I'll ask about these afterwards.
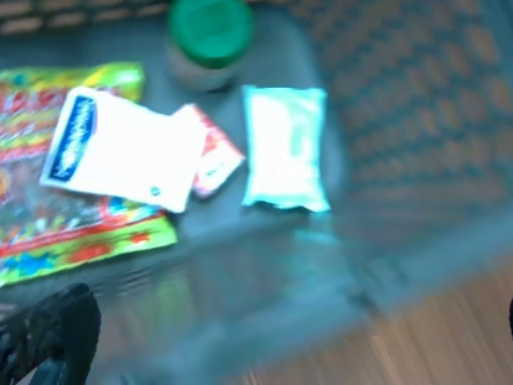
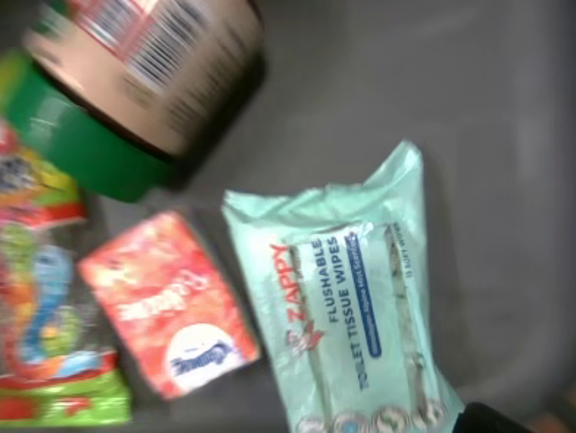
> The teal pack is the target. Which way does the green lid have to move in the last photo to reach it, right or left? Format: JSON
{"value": "right"}
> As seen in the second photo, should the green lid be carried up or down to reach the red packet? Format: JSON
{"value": "down"}
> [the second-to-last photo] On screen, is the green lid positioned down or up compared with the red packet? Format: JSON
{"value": "up"}
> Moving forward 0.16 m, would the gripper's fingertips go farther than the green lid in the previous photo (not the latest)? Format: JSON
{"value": false}
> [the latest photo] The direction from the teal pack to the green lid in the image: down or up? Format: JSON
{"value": "up"}
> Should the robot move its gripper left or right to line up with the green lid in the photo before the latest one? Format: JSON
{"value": "left"}
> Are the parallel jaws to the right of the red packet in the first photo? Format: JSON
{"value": true}
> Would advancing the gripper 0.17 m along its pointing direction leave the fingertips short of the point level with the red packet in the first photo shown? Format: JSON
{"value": true}
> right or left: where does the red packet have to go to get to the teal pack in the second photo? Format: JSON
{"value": "right"}
